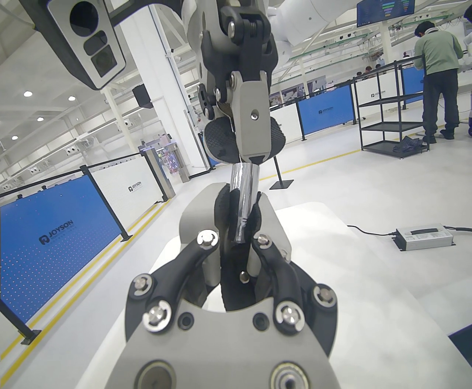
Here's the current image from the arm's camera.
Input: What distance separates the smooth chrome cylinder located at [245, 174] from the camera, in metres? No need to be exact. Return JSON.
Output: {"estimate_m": 0.11}
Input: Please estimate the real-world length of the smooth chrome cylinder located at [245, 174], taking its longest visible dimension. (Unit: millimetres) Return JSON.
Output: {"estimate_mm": 50}
